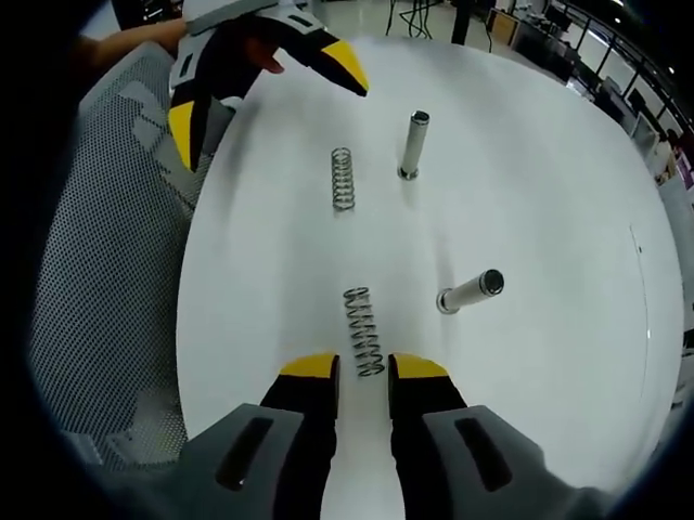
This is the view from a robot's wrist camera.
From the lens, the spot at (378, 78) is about 23.0 cm away.
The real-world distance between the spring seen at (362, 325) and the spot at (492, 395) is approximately 10.2 cm.
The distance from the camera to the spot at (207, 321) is 13.7 cm.
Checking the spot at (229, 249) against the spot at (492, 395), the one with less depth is the spot at (492, 395).
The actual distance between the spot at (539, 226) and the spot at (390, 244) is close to 13.7 cm.
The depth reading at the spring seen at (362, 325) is 13.2 cm.
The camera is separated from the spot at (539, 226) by 15.1 cm.
